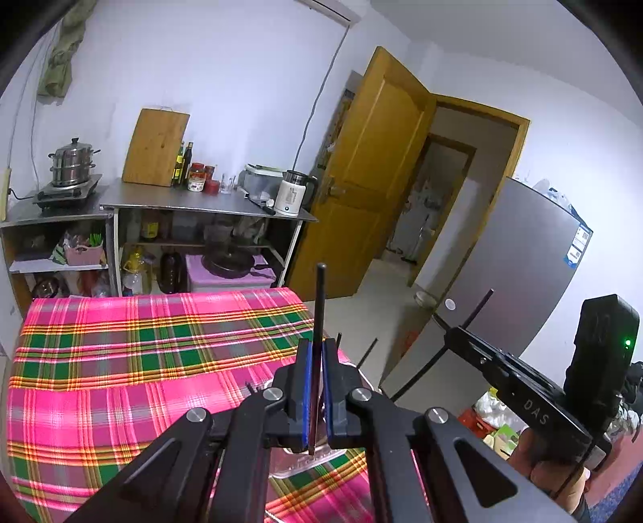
Estimate the real-world distance between pixel (x=186, y=214) and pixel (x=503, y=219).
A: 8.6ft
B: 5.5ft
-> B
Estimate the real-world distance between pixel (x=437, y=367) and pixel (x=179, y=279).
A: 10.1ft
B: 5.4ft
-> B
Estimate the real-world distance between pixel (x=162, y=221) and pixel (x=177, y=168).
A: 0.5ft
B: 1.0ft
-> B
Say whether pixel (x=503, y=219) is located less than 6ft from the camera that shot this.
A: Yes
B: No
-> A
Seen from the camera, which is farther off, pixel (x=386, y=331) or pixel (x=179, y=279)?
A: pixel (x=179, y=279)
B: pixel (x=386, y=331)
-> B
Report the depth value at pixel (x=177, y=168).
A: 3.8ft
B: 2.0ft
-> A
how far away is pixel (x=437, y=367) from the camera in this shot
A: 5.6ft
B: 3.7ft
-> B
